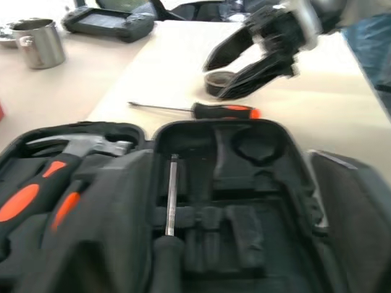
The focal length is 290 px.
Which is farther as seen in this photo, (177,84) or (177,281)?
(177,84)

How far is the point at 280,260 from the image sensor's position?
0.675 ft

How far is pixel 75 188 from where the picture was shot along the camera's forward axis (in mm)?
248

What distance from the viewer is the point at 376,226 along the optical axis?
6.6cm

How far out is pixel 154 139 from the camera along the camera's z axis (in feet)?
0.947

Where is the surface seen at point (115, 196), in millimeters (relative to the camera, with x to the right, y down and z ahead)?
(-20, 13, 72)

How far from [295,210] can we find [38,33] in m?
0.496

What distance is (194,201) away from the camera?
0.249m

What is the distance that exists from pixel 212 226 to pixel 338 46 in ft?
1.631

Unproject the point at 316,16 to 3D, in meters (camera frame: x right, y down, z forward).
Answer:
(0.129, -0.140, 0.298)

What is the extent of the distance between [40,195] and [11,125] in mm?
198

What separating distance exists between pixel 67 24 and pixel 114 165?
26.64 inches

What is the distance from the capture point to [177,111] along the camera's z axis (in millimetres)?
387

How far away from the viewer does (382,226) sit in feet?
0.211

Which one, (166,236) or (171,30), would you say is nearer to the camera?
(166,236)

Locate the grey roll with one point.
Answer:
(221, 82)

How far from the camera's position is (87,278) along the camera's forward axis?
0.065 metres

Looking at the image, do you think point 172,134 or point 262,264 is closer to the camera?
point 262,264
